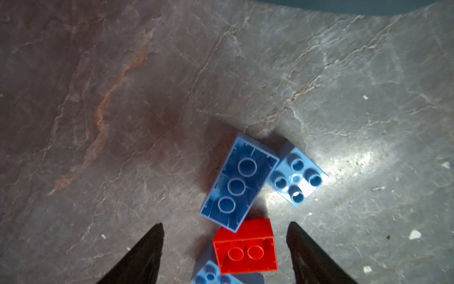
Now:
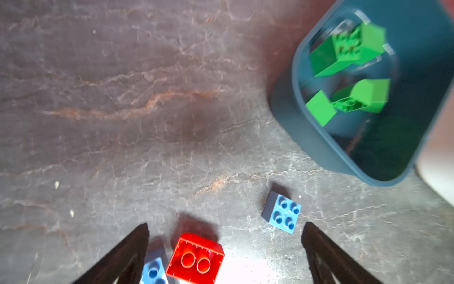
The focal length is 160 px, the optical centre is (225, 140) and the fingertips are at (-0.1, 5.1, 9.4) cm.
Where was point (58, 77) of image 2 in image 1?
[27, 160]
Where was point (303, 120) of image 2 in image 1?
out of view
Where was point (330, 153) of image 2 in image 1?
out of view
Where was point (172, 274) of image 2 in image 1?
[227, 271]
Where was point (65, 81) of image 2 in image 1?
[34, 160]
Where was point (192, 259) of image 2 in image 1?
[239, 251]
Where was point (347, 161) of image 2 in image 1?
out of view
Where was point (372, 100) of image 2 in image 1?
out of view
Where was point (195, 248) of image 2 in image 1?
[236, 243]
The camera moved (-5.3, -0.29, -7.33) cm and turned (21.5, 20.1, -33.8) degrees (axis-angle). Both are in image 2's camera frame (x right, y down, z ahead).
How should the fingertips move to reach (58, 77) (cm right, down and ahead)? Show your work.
Same point in image 1: (27, 160)
Lens distortion: small
Without the rotation = (27, 160) rotated by (-21.5, -20.1, 33.8) degrees = (-187, 26)
Parallax in x = -187 - 58 = -245 px
Pixels from centre = -187 - 225 = -412 px
Depth = (focal length * move right - pixels from centre * move ahead) / parallax = (160 * (-5.3) - (-412) * (-7.33)) / (-245) = (-848 - 3019.96) / (-245) = -3867.96 / (-245) = 15.8 cm
Right of the camera: about -16.6 cm
Down from the camera: about -5.9 cm
Offset = (right, down, depth) - fingertips = (-16.6, -5.9, 15.8) - (-0.1, 5.1, 9.4) = (-16.5, -11.0, 6.4) cm
Between the fingers? no
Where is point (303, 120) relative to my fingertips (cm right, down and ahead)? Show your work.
Same point in image 1: out of view, so can't triangulate
Depth by eye: about 15.0 cm
Right of the camera = (x - centre x) * depth / focal length = (303 - 225) * 15.0 / 160 = 7.3 cm
Down from the camera = (y - centre y) * depth / focal length = (120 - 140) * 15.0 / 160 = -1.9 cm
Offset = (right, down, depth) - fingertips = (7.3, -1.9, 15.0) - (-0.1, 5.1, 9.4) = (7.4, -7.0, 5.6) cm
Between the fingers? no
